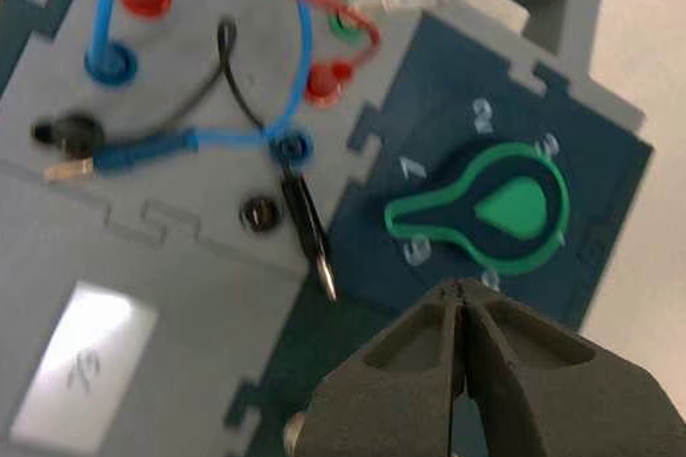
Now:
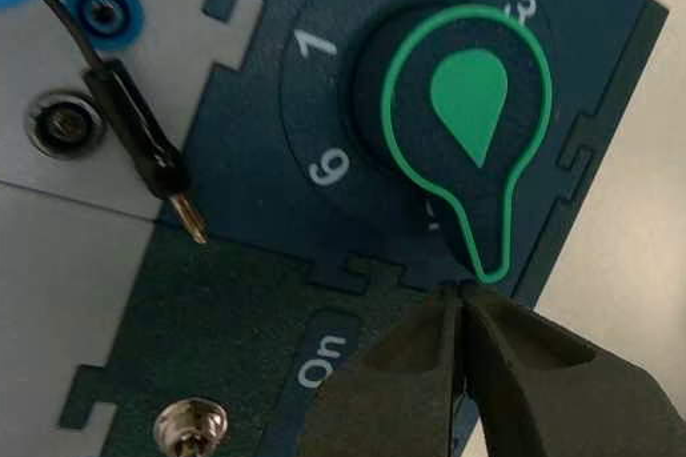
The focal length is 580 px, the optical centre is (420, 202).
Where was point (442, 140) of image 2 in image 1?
[496, 229]
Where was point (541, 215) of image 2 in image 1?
[567, 294]
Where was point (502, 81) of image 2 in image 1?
[535, 192]
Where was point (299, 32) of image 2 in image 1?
[402, 158]
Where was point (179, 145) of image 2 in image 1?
[325, 229]
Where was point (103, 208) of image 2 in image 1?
[274, 268]
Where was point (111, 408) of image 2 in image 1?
[257, 415]
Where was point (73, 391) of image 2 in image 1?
[236, 399]
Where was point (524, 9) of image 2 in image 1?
[550, 150]
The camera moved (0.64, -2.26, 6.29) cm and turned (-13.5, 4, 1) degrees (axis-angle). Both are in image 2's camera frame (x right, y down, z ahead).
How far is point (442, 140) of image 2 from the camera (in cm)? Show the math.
In image 1: (496, 229)
Lens distortion: small
With the camera's turn undone = (496, 229) rotated by (13.5, -4, -1) degrees = (455, 90)
Disparity in y = 90 − 140 = -50 px
Pixels from centre = 90 − 202 = -112 px
Depth = (focal length × move down − pixels from centre × move ahead) / disparity = (580 × (-2.26) − (-112) × 6.29) / (-50) = (-1310.8 − (-704.48)) / (-50) = -606.32 / (-50) = 12.1 cm
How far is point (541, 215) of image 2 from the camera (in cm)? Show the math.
In image 1: (567, 294)
Lens distortion: small
With the camera's turn undone = (567, 294) rotated by (13.5, -4, -1) degrees = (524, 154)
Disparity in y = 154 − 215 = -61 px
Pixels from centre = 154 − 202 = -48 px
Depth = (focal length × move down − pixels from centre × move ahead) / disparity = (580 × (-2.26) − (-48) × 6.29) / (-61) = (-1310.8 − (-301.92)) / (-61) = -1008.88 / (-61) = 16.5 cm
